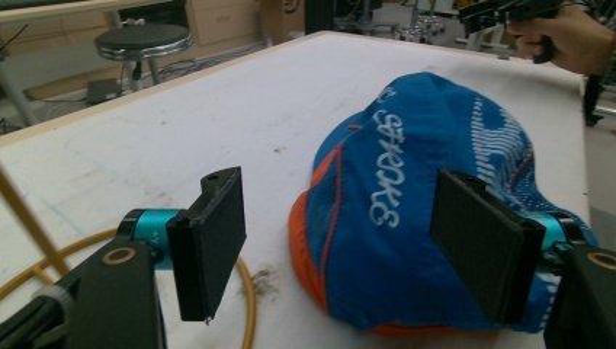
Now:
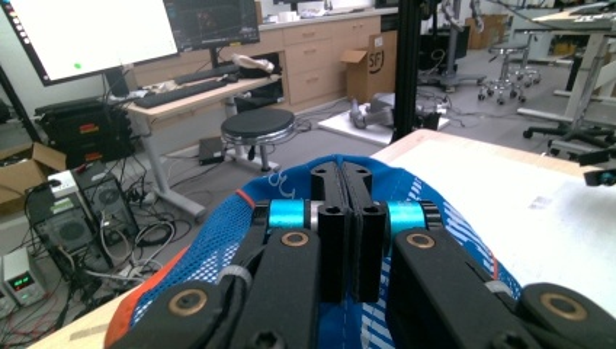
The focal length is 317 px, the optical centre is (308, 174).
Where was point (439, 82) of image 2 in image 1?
[356, 27]
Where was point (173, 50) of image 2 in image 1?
out of view
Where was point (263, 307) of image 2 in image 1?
on the gripper
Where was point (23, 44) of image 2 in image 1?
out of view
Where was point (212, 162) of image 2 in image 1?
[102, 101]
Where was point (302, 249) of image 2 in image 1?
on the gripper
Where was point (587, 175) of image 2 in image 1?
[471, 28]
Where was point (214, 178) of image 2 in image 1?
hidden
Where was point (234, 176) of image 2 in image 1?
hidden
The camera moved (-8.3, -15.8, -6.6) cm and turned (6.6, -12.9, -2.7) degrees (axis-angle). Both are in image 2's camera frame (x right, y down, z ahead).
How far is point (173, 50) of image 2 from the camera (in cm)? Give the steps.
Match in image 1: out of view, so can't triangulate
Estimated depth: about 167.0 cm
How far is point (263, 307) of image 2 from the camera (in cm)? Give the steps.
Match in image 1: it moves with the camera, so can't triangulate
Estimated depth: about 5.3 cm
